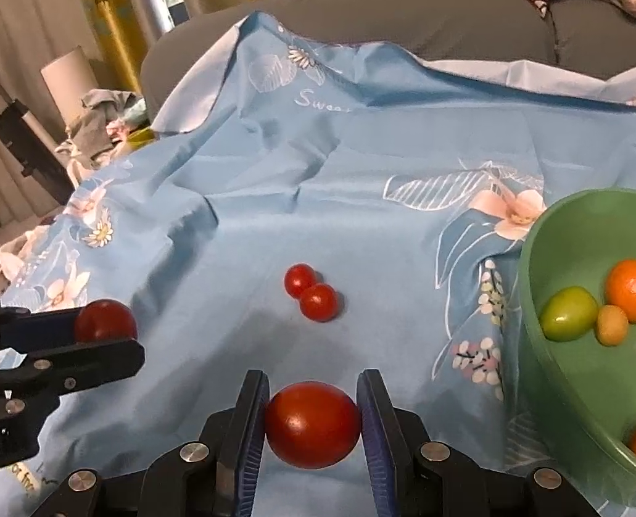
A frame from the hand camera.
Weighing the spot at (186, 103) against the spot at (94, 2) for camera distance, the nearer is the spot at (186, 103).
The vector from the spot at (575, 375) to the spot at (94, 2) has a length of 1448 millimetres.
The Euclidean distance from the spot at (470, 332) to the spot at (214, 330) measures 192 millimetres.
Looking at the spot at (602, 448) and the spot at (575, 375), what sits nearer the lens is the spot at (602, 448).
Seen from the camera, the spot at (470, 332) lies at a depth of 211 millimetres.
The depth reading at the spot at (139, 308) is 299 millimetres.
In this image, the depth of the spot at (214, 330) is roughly 292 millimetres.
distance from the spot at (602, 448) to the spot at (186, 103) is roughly 742 millimetres
